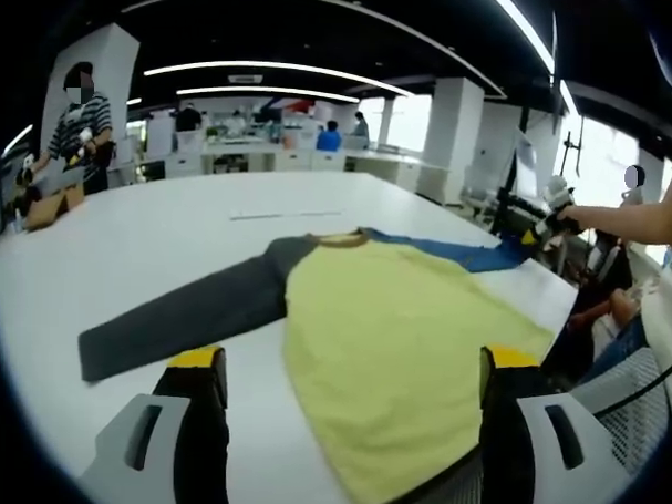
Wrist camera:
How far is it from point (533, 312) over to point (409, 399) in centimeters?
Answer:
30.9 centimeters
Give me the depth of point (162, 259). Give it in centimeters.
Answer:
33.5 centimeters
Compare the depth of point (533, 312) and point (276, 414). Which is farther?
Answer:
point (533, 312)
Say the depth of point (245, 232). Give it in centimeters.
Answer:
46.6 centimeters
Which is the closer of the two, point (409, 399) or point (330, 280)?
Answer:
point (409, 399)
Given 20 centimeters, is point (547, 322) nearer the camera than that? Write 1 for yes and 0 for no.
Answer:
0
